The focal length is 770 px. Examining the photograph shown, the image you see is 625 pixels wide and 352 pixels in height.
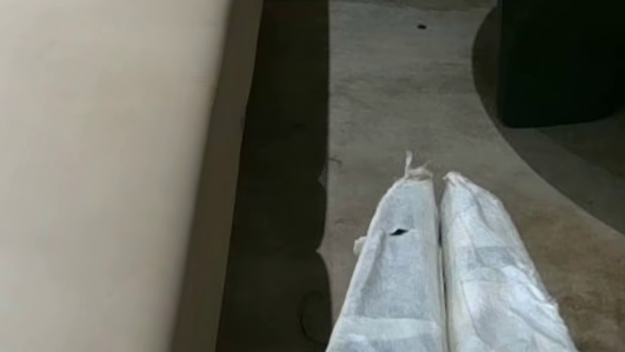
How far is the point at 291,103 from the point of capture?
135.2 cm

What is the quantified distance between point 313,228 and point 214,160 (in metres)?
0.510

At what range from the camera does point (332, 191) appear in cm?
117.0

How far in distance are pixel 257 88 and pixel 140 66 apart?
0.761 meters

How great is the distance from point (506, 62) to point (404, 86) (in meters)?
0.232

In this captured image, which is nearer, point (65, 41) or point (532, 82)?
point (65, 41)

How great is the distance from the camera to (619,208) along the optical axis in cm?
115.1

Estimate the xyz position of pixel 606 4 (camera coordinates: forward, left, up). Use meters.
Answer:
(1.136, -0.444, 0.258)

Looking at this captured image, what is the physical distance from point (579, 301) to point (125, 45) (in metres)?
0.684

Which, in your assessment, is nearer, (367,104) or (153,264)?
(153,264)

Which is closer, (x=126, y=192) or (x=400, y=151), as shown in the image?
(x=126, y=192)

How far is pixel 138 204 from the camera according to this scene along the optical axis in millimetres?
495

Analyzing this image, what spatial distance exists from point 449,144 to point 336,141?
0.189 meters

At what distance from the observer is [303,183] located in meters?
1.183

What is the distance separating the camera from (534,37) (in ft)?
3.847

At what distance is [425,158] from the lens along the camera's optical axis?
1.234m

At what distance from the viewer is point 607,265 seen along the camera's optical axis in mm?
1056

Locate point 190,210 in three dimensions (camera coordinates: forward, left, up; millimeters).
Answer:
(508, 79, -23)

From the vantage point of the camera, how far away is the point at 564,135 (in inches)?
50.99

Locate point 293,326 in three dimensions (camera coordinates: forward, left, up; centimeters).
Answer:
(96.5, 2.2, -19.4)

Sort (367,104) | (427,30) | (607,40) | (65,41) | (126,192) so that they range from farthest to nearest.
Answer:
(427,30) → (367,104) → (607,40) → (65,41) → (126,192)

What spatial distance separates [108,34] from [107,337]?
0.321m

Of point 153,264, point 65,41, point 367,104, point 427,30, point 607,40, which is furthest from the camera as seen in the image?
point 427,30
